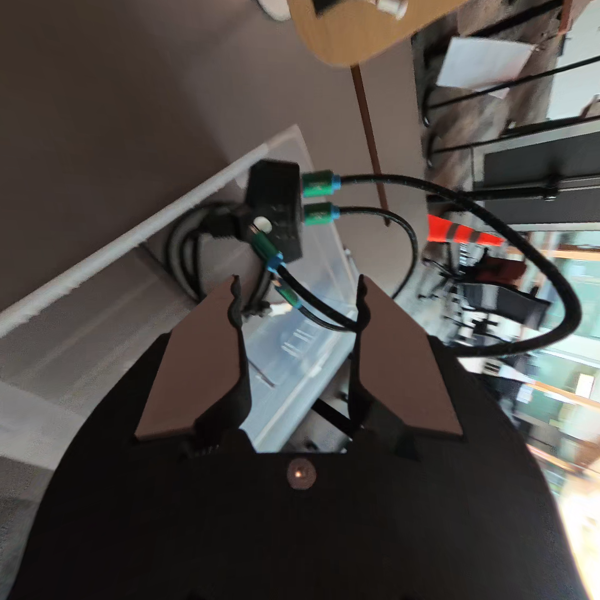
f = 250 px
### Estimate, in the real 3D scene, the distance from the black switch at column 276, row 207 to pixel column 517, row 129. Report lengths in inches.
I'd say 173.6 in.

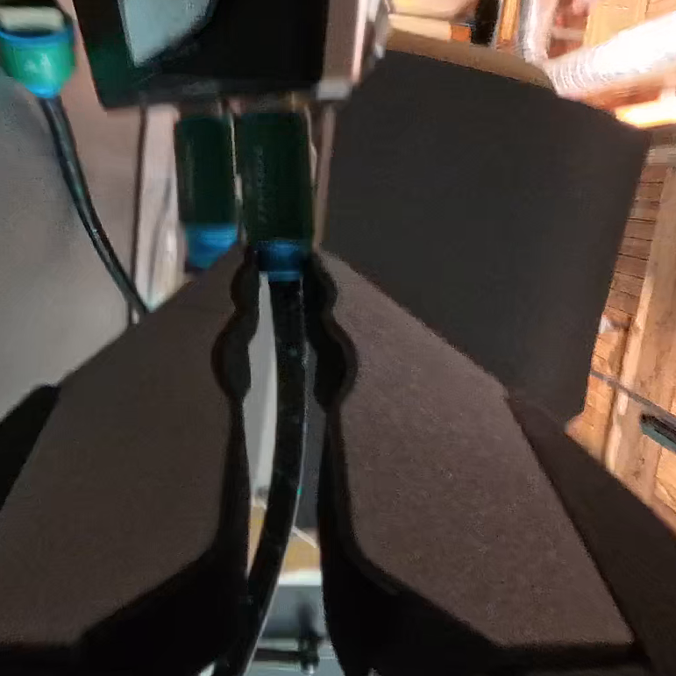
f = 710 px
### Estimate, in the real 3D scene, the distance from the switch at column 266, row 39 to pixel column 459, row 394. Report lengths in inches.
I'd say 2.9 in.

